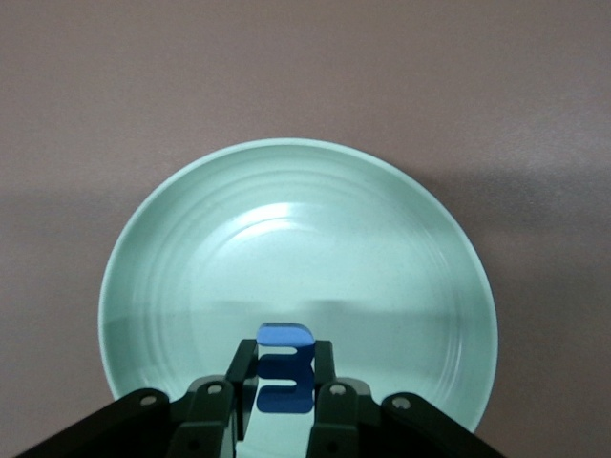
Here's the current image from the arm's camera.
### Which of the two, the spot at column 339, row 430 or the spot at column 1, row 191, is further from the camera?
The spot at column 1, row 191.

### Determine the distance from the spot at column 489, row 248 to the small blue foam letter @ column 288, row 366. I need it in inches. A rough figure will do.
Approximately 5 inches.

